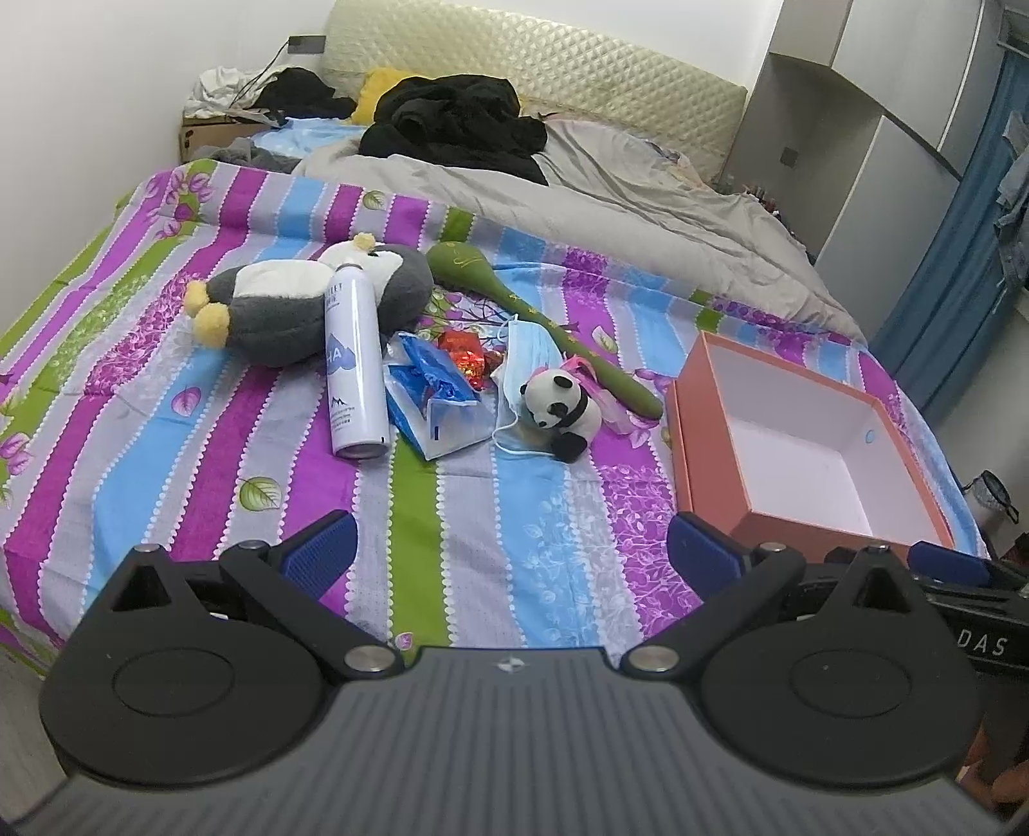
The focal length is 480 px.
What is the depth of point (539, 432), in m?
0.531
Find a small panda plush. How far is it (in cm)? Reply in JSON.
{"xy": [559, 404], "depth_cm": 49.4}
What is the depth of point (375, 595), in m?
0.353
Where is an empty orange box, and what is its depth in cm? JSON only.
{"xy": [798, 450], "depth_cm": 63.6}
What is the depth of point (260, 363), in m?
0.484
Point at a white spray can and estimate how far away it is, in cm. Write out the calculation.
Location: (352, 359)
Edge pixels: (325, 364), (382, 359)
Size in pixels = √((382 − 325)² + (364 − 359)²) = 57 px
Actual size ≈ 5.9 cm
Depth = focal length × actual size ÷ size in pixels = 480 × 5.9 ÷ 57 = 49.7 cm
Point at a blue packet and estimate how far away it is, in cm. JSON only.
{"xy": [431, 399], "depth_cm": 47.1}
